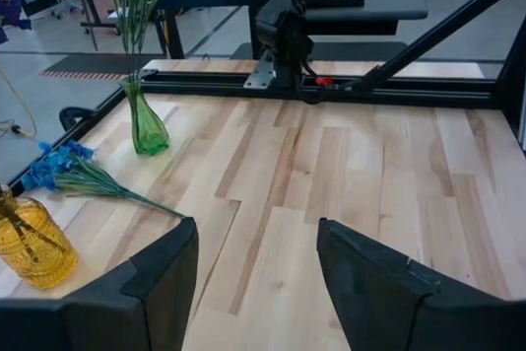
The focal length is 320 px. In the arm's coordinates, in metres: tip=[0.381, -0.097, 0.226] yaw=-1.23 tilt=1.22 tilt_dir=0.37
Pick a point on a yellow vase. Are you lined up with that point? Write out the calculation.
Yellow vase: pixel (23, 234)
Going straight down, the gripper lands: below the picture
Gap right in the picture ≈ -0.244 m
Gap up in the picture ≈ 0.145 m
Picture right, in the arm's axes = (cos(yaw), sin(yaw)) = (cos(-1.23), sin(-1.23)) = (0.334, -0.942)
Picture up, in the arm's axes = (-sin(yaw), cos(yaw)) = (0.942, 0.334)
Move = gap right × picture right + gap up × picture up = -0.244 × (0.334, -0.942) + 0.145 × (0.942, 0.334) = (0.055, 0.278) m
New position = tip + move = (0.381, -0.097) + (0.055, 0.278) = (0.436, 0.181) m
Length of the move = √(0.055² + 0.278²) = 0.283 m
Lined up (within 0.02 m)? 0.283 ≥ 0.02, so no
